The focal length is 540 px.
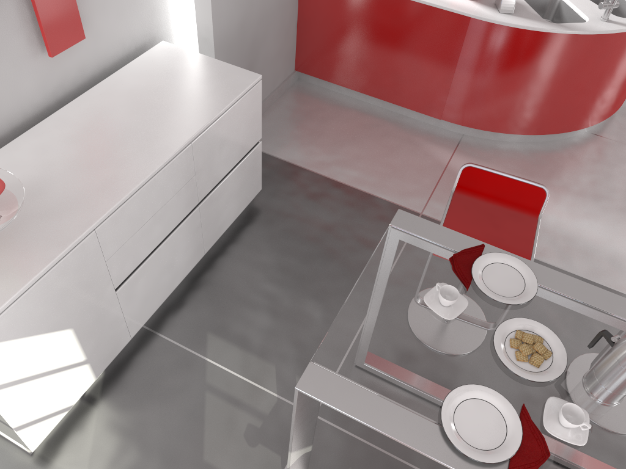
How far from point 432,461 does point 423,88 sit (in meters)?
2.51

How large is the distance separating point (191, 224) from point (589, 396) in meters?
1.85

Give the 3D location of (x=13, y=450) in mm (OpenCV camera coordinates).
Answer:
(-1252, 906, 2267)

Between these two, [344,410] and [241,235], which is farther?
[241,235]

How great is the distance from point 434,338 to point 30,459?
1.77 metres

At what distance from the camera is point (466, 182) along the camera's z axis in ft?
7.97

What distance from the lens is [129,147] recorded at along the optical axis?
2.28 meters

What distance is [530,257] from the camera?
2.21m

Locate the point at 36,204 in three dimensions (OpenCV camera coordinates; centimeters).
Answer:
(-103, -11, 202)

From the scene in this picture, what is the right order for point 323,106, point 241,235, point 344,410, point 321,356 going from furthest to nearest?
point 323,106 → point 241,235 → point 321,356 → point 344,410

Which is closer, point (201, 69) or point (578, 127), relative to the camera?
point (201, 69)

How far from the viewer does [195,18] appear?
319 centimetres

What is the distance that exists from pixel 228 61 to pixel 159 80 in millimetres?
781

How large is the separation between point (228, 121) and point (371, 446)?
1.63 metres

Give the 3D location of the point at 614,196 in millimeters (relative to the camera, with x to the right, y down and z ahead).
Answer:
(2021, -252, 3632)

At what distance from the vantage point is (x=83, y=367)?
7.46 ft

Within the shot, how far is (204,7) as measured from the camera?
2.95 m

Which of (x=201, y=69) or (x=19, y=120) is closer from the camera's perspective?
(x=19, y=120)

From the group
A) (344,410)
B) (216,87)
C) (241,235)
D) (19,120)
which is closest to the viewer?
(344,410)

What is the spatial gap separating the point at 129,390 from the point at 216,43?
1936mm

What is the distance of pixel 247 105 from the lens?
8.88ft

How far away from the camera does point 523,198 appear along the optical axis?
2.38m

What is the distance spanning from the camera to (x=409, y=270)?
70.1 inches
